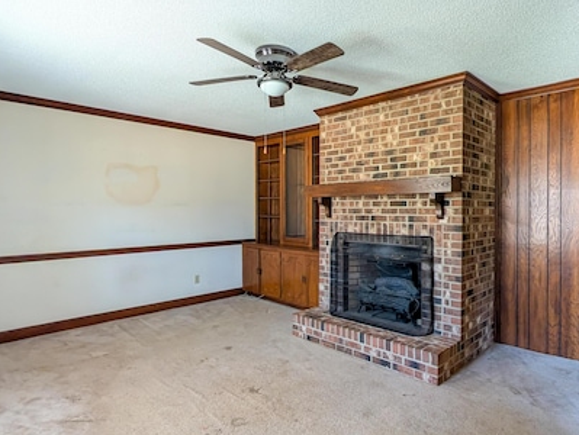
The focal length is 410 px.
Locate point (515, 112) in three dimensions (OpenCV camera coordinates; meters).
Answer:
(2.13, -0.97, 3.74)

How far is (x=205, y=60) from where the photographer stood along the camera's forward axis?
10.7ft

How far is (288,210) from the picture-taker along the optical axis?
619cm

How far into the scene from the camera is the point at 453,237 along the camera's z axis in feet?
10.9

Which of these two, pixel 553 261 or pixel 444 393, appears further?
pixel 553 261

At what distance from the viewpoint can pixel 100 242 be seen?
16.5 feet

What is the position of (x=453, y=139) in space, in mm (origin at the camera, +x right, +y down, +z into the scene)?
(1388, -639, 3376)

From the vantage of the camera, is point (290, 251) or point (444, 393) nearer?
point (444, 393)

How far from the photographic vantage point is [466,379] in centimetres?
299

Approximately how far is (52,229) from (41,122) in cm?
113

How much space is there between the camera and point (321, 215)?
14.8ft

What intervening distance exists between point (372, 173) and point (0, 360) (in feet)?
12.4

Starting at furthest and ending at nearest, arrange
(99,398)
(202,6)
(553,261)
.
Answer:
(553,261)
(99,398)
(202,6)

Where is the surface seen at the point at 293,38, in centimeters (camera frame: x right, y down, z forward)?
(5, -114, 276)

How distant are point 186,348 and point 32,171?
98.2 inches

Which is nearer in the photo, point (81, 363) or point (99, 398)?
point (99, 398)

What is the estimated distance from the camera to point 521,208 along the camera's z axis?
3.66 metres

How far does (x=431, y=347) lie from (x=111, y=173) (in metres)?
4.13

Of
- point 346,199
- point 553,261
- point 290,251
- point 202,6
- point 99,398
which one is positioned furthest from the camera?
point 290,251

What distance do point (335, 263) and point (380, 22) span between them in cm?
240

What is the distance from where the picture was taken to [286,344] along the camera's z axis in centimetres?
393

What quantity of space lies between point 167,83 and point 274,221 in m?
3.02

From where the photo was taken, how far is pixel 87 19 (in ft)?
8.81
